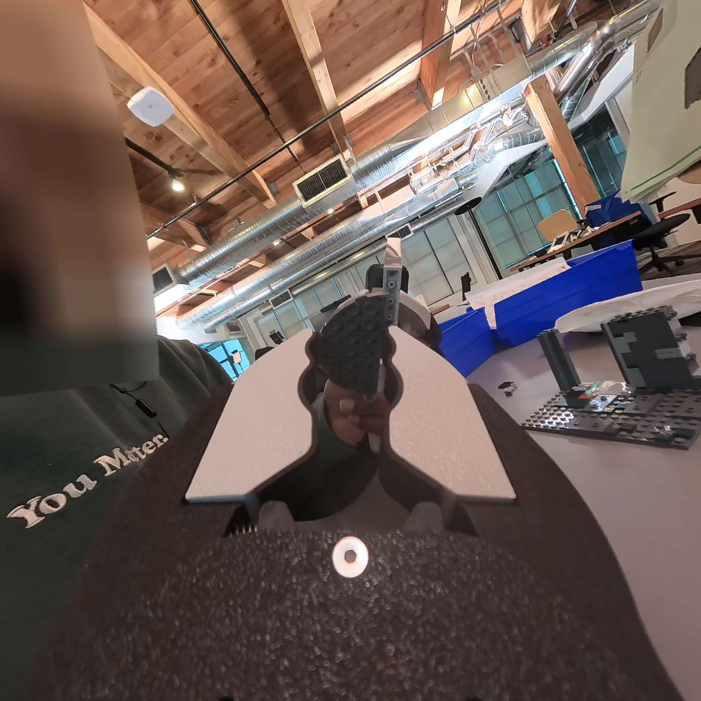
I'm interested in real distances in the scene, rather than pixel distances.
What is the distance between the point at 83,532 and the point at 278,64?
12.450 feet

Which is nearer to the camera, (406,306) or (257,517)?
(257,517)

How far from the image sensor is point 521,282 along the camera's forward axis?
77.6 centimetres

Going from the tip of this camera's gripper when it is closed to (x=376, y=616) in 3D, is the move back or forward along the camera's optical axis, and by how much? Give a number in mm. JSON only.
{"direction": "back", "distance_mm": 101}

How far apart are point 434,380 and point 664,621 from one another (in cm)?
15.2

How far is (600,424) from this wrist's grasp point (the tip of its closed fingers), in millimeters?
252

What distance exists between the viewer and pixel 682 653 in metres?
0.114

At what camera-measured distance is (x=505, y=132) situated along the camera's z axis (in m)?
4.451

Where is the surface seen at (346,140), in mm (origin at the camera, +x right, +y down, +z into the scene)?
(-46, -2538, 3558)

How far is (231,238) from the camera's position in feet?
12.841

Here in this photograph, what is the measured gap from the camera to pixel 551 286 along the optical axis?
1.924 feet

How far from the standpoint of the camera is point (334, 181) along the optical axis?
361.6 cm

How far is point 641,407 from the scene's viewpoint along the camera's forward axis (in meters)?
0.250

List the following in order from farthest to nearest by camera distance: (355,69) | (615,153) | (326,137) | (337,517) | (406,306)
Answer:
(615,153) > (326,137) > (355,69) > (337,517) > (406,306)

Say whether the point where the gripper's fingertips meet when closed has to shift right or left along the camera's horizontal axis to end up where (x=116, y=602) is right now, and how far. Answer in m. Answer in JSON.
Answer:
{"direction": "left", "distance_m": 0.038}

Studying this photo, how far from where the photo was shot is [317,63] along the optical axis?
2487 mm

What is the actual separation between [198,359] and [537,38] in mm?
5318

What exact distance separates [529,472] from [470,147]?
623.9 cm

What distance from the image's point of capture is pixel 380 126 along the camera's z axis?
403.8 cm

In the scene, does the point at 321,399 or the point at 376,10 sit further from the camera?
the point at 376,10

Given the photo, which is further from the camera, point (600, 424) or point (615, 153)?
point (615, 153)

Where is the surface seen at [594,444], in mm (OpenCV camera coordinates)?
(202, 78, 244)

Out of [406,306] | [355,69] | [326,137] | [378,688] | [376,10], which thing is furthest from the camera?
[326,137]

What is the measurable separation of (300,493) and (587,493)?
0.226 metres

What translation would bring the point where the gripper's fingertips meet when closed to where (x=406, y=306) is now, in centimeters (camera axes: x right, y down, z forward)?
(3.3, -1.7, 3.0)

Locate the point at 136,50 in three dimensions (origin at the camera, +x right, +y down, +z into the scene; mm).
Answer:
(-1608, -2256, 2213)

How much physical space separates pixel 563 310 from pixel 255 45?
133.63 inches
